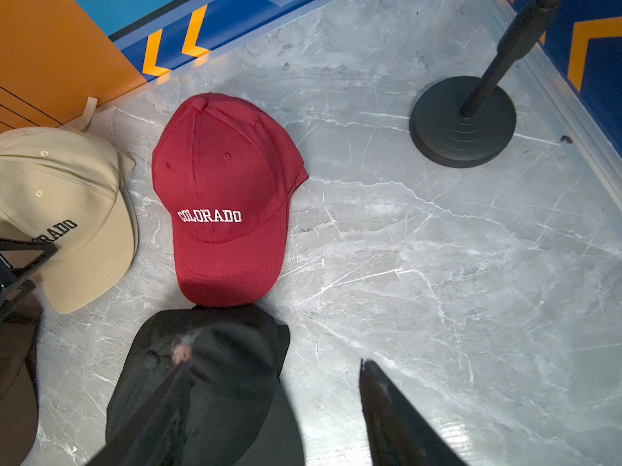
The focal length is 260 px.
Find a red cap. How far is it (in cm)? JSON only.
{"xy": [227, 169], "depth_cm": 28.5}
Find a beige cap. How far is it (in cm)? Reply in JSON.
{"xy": [43, 190], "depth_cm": 35.7}
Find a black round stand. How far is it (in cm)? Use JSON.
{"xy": [458, 141], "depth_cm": 31.7}
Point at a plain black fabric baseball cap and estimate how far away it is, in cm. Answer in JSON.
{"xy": [240, 423], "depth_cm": 25.2}
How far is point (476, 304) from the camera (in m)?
0.292
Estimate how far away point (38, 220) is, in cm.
35.7
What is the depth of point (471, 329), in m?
0.288
